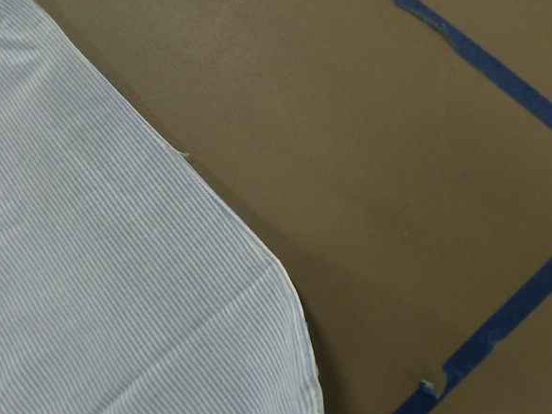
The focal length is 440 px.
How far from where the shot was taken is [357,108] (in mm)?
221

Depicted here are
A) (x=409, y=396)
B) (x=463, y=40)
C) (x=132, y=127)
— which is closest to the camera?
(x=409, y=396)

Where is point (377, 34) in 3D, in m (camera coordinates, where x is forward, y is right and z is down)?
(0.227, 0.052, -0.089)

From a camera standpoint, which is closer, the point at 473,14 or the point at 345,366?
the point at 345,366

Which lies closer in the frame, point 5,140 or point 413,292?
point 413,292

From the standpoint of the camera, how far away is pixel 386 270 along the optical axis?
0.666 feet

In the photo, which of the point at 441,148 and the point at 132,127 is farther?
the point at 132,127

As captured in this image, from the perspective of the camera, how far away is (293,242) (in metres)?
0.213

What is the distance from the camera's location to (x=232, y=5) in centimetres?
24.6

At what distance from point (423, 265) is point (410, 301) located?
0.059 ft

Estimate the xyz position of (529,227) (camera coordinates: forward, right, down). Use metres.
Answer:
(0.196, 0.114, 0.009)

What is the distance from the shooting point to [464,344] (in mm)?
191

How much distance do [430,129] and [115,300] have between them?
0.582 ft

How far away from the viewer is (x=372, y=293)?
202 millimetres

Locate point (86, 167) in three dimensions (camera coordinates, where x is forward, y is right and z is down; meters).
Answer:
(0.240, -0.103, -0.021)

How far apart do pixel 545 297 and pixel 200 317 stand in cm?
15.6

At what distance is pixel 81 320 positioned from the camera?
22.2cm

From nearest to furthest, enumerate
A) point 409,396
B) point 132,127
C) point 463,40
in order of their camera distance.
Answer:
point 409,396
point 463,40
point 132,127

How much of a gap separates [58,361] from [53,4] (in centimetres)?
20.9

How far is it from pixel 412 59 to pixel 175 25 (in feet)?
0.433

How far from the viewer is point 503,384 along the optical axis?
0.185m

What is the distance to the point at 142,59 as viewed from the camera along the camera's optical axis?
0.249 m

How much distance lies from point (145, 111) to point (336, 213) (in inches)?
4.71
